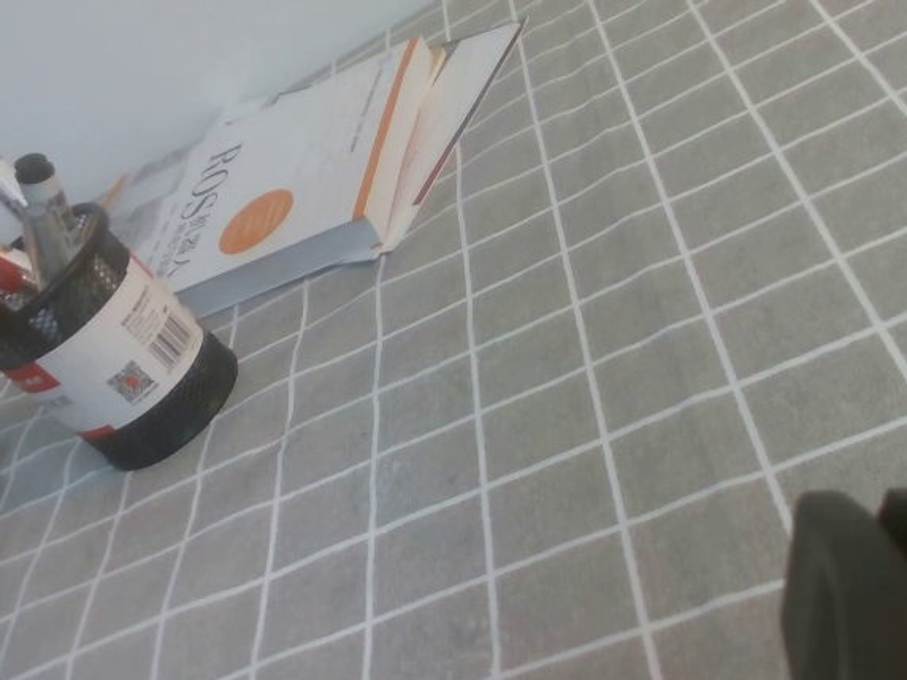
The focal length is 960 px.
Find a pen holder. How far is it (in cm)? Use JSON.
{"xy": [107, 349], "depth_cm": 42.8}
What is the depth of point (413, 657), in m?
0.311
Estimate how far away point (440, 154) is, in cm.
53.8
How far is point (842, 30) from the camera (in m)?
0.421
